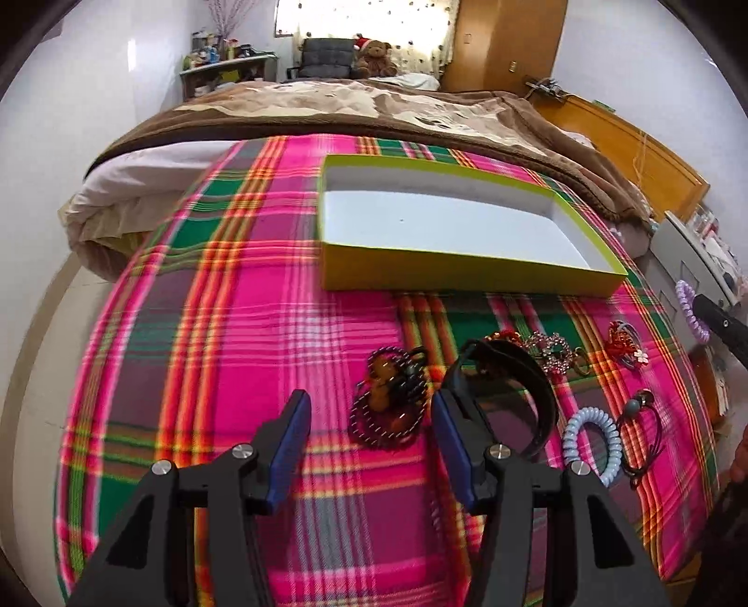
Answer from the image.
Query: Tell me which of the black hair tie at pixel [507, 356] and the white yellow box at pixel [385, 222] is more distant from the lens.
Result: white yellow box
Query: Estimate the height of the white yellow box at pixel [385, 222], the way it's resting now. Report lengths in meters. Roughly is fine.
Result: 0.03
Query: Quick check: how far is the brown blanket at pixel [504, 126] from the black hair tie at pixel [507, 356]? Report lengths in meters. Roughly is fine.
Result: 1.47
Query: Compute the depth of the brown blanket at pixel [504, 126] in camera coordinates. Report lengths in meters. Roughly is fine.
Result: 1.06
